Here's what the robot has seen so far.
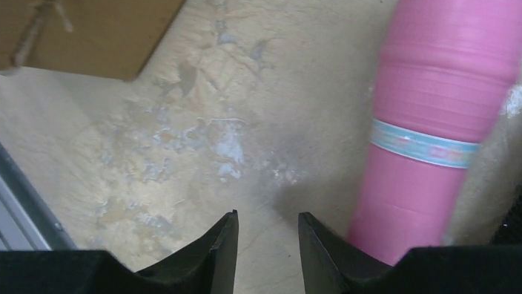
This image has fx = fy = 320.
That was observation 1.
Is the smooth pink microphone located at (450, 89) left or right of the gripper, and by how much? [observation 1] 6 cm to the right.
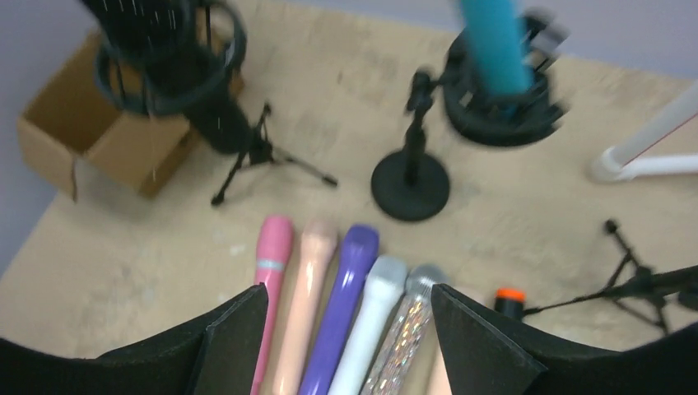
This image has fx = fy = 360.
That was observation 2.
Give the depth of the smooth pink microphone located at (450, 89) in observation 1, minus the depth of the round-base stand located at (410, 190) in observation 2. -39 cm.
